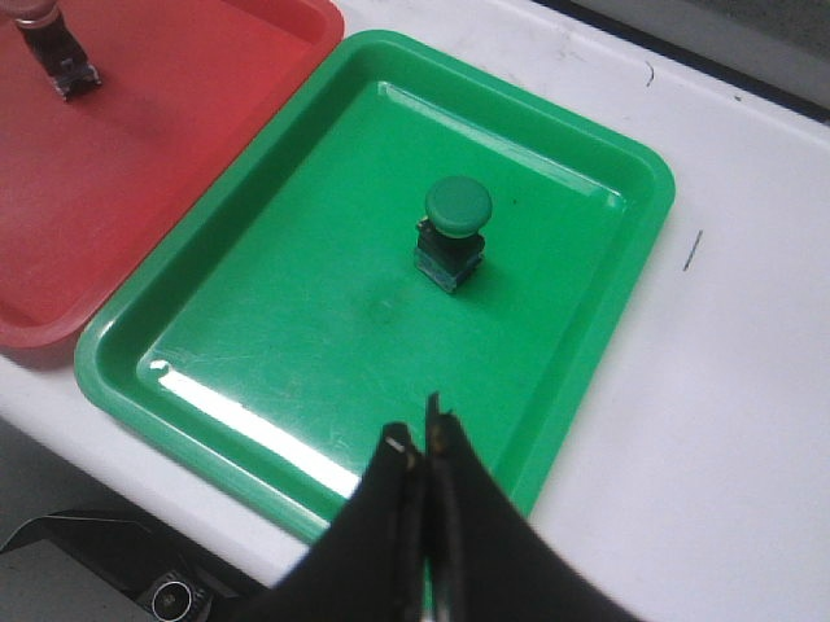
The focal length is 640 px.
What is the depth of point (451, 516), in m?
0.081
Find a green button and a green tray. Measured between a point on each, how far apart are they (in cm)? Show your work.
Green button: at (459, 206), depth ≈ 35.4 cm
Green tray: at (280, 329), depth ≈ 39.3 cm
Difference across the image ≈ 12.8 cm
Depth difference = 39.3 - 35.4 = 3.9 cm
Total distance = √(difference across the image² + depth difference²) = √(12.8² + 3.9²) = 13.4 cm
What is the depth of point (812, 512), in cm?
36.9
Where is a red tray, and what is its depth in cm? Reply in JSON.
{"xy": [101, 169], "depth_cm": 43.3}
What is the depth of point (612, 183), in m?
0.455
